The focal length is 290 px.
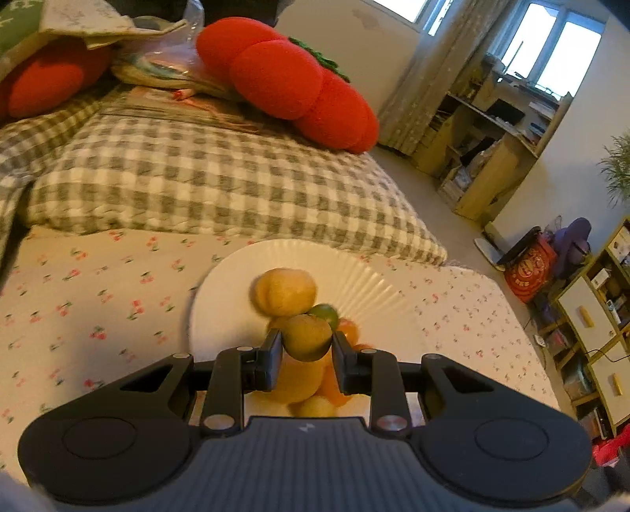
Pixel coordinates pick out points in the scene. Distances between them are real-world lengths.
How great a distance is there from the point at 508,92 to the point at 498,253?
1397mm

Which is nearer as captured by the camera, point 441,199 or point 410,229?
point 410,229

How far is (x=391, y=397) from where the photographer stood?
7.0cm

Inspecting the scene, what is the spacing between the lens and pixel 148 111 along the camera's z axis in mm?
323

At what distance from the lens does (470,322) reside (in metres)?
0.404

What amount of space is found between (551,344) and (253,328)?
1.635m

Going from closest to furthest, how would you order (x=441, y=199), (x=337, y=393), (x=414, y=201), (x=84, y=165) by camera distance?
(x=337, y=393) < (x=84, y=165) < (x=414, y=201) < (x=441, y=199)

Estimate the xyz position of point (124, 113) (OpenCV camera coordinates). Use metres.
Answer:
(-0.246, -0.210, 0.299)

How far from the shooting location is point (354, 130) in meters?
0.418

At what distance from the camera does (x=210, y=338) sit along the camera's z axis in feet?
0.653

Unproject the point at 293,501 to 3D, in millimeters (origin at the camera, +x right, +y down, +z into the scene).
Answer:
(-2, 40, 39)

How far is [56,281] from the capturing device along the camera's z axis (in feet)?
0.651

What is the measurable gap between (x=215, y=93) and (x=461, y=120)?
7.295 ft

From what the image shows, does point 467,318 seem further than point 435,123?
No

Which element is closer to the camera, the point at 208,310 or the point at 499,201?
the point at 208,310

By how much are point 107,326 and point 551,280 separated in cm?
185.3

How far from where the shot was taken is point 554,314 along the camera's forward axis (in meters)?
1.121

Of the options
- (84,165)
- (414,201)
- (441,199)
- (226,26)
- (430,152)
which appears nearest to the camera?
(84,165)

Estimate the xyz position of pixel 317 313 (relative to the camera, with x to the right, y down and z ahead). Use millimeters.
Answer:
(9, 36, 236)

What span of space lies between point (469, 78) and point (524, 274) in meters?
1.795

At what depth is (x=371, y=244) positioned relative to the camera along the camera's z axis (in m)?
0.402

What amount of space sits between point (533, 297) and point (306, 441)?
184.2 centimetres

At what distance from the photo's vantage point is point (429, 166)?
2195mm
